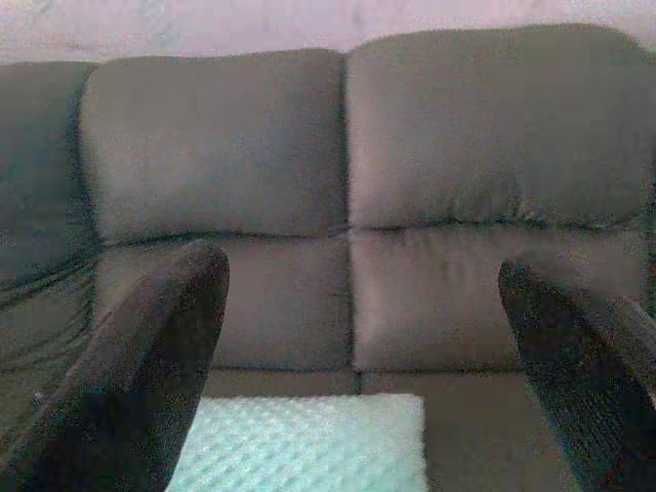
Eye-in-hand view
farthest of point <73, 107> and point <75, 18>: Point <75, 18>
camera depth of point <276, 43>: 94.6 centimeters
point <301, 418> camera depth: 52.8 centimeters
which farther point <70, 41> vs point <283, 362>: Point <70, 41>
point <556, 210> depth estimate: 73.6 centimeters
